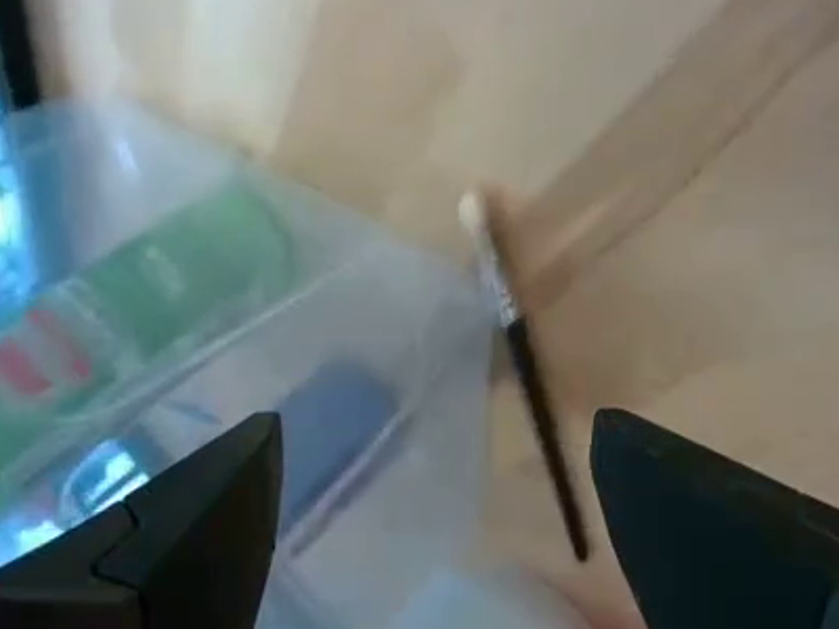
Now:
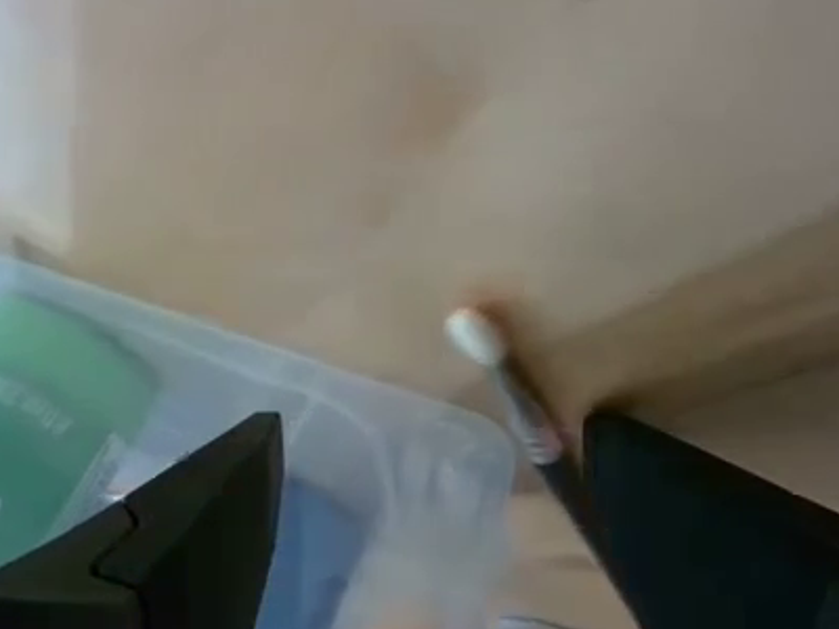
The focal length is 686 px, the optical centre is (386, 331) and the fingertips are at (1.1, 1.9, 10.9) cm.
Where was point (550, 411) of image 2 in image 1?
[515, 274]
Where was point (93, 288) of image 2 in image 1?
[274, 180]
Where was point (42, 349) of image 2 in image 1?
[218, 225]
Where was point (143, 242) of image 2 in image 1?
[315, 149]
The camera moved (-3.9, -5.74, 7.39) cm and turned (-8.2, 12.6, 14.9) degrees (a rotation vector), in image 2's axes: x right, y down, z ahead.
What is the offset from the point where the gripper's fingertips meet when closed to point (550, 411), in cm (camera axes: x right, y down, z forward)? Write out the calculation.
In image 1: (515, 274)
Lens distortion: small
Without the rotation = (515, 274) rotated by (8.2, -12.6, -14.9) degrees = (333, 163)
Parallax in y = 163 − 411 = -248 px
Pixels from centre = 163 − 331 = -168 px
Depth = (focal length × move down − pixels from centre × move ahead) / parallax = (686 × (-5.74) − (-168) × 7.39) / (-248) = (-3937.64 − (-1241.52)) / (-248) = -2696.12 / (-248) = 10.9 cm
Right of the camera = (x − centre x) × depth / focal length = (550 − 386) × 10.9 / 686 = 2.6 cm
Down from the camera = (y − centre y) × depth / focal length = (411 − 331) × 10.9 / 686 = 1.3 cm
From the fingertips = (right, down, depth) − fingertips = (2.6, 1.3, 10.9) − (1.1, 1.9, 10.9) = (1.5, -0.6, 0.0) cm
Between the fingers? yes
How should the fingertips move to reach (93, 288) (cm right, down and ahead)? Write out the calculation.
In image 1: (274, 180)
Lens distortion: small
Without the rotation = (274, 180) rotated by (8.2, -12.6, -14.9) degrees = (50, 118)
Parallax in y = 118 − 288 = -170 px
Pixels from centre = 118 − 331 = -213 px
Depth = (focal length × move down − pixels from centre × move ahead) / parallax = (686 × (-5.74) − (-213) × 7.39) / (-170) = (-3937.64 − (-1574.07)) / (-170) = -2363.57 / (-170) = 13.9 cm
Right of the camera = (x − centre x) × depth / focal length = (93 − 386) × 13.9 / 686 = -5.9 cm
Down from the camera = (y − centre y) × depth / focal length = (288 − 331) × 13.9 / 686 = -0.9 cm
From the fingertips = (right, down, depth) − fingertips = (-5.9, -0.9, 13.9) − (1.1, 1.9, 10.9) = (-7.0, -2.8, 3.0) cm
Between the fingers? no
